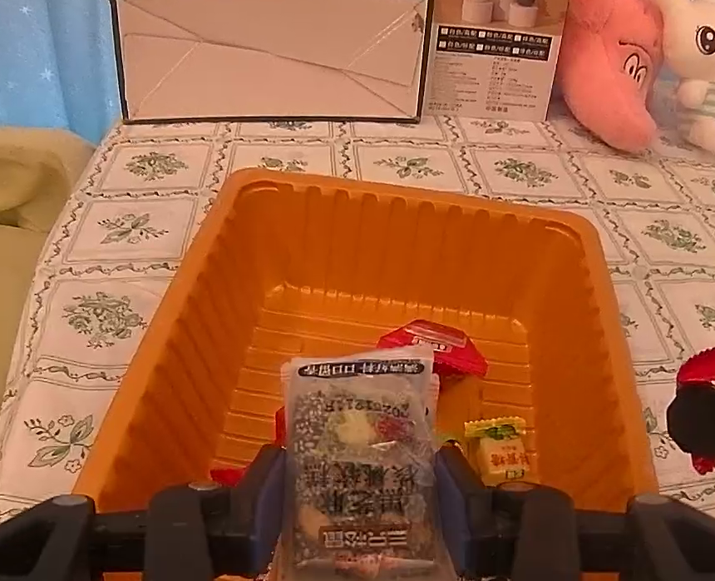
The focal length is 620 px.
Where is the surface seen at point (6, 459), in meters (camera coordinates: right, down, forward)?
(-0.174, 0.083, 0.264)

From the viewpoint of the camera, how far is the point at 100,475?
19.9cm

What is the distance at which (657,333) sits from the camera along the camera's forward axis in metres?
0.36

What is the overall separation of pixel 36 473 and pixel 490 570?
245 millimetres

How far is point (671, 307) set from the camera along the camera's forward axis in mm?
383

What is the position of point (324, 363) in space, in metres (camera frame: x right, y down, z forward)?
(-0.009, 0.019, 0.165)

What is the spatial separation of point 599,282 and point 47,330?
12.00 inches

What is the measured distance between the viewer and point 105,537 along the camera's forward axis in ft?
0.28

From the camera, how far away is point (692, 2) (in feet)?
1.69

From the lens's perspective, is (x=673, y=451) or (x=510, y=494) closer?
(x=510, y=494)

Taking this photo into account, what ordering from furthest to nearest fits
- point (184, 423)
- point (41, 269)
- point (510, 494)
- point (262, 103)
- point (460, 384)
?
point (262, 103), point (41, 269), point (460, 384), point (184, 423), point (510, 494)

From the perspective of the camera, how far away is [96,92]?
0.97 m

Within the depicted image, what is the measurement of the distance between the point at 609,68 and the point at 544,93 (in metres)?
0.07

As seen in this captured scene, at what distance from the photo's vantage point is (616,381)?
250mm

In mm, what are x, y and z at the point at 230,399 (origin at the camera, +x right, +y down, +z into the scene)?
(-64, 55, 306)

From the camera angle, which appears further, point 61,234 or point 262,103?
point 262,103

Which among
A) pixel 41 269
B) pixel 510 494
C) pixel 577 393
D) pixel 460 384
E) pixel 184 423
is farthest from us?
pixel 41 269

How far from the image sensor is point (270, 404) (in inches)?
12.24

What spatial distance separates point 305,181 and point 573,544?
0.959 feet

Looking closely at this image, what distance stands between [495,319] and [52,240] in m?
0.30

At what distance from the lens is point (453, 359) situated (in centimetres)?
28.4

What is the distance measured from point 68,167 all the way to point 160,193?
54.8 centimetres

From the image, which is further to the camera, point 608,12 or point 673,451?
point 608,12
